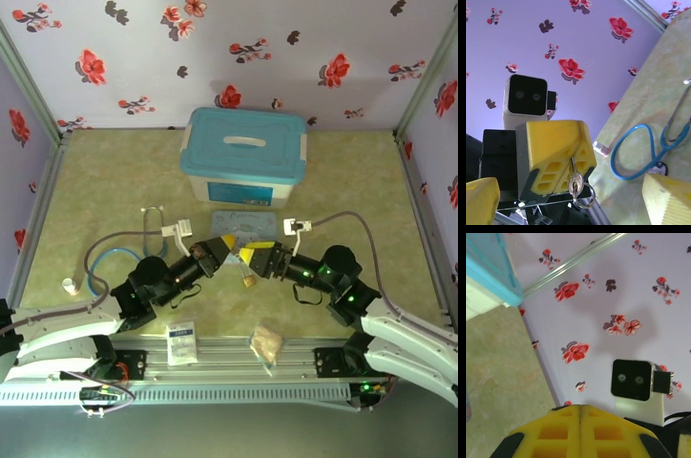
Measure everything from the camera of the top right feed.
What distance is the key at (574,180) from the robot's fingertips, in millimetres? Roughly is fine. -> Something like 24 mm.
